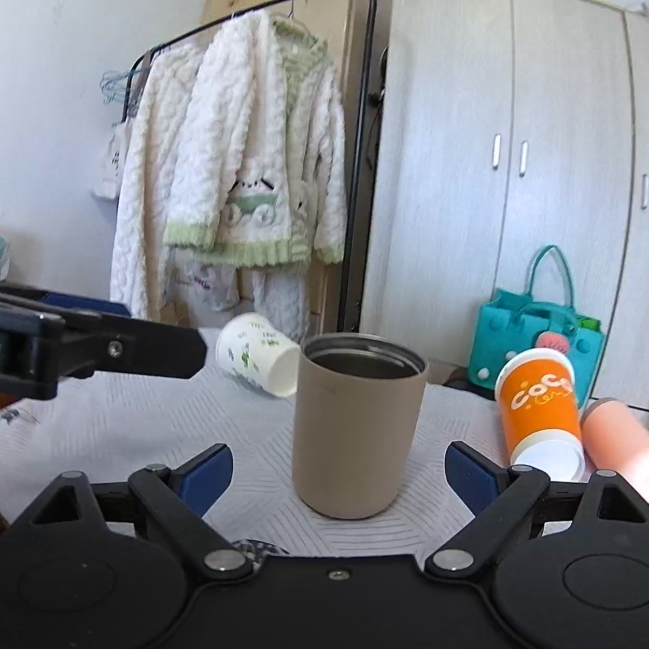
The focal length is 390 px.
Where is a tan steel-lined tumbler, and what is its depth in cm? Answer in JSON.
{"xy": [360, 394], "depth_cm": 19.4}
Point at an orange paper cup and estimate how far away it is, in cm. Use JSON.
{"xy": [535, 396], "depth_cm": 29.1}
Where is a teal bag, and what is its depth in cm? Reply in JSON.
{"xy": [512, 321], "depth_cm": 75.7}
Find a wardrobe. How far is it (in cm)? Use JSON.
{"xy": [570, 125], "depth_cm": 71.9}
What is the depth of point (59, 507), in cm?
6.5
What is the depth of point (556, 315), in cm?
72.5
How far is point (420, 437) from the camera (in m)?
0.332
